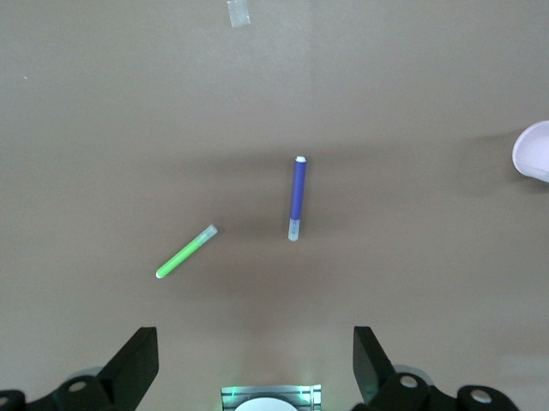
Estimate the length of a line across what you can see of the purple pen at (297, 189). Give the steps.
Actual span ≈ 13.6 cm
Edge pixels: (293, 241), (301, 156)
Span in pixels = √((301 − 293)² + (241 − 156)²) = 85 px
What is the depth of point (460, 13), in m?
0.418
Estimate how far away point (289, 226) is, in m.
0.521
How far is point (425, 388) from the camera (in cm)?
10.1
